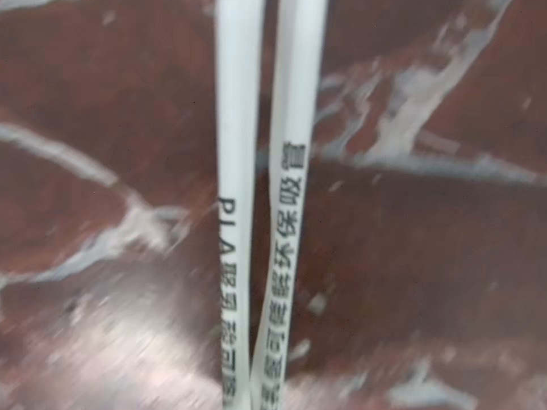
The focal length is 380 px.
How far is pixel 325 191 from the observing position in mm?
105

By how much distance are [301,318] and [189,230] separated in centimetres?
4.0

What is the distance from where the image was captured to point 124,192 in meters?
0.102

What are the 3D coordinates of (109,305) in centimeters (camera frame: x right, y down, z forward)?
(-4.9, 2.8, 10.7)

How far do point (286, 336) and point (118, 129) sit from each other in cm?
7.0

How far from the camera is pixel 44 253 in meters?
0.103

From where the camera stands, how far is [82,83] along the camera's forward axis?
9.8 cm

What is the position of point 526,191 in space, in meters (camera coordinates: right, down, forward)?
(0.065, -0.003, 0.107)

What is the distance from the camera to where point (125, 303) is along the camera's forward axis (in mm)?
107

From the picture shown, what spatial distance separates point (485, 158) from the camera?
10.6cm

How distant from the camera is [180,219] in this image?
0.104 meters

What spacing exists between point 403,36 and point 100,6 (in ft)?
0.247

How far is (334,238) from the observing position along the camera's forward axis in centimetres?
10.7

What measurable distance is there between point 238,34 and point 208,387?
93 millimetres

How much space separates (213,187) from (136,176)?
0.021m

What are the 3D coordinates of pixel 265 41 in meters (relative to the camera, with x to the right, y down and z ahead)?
(-0.003, -0.037, 0.097)

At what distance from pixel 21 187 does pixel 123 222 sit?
1.17 inches

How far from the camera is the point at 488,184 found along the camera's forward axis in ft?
0.350
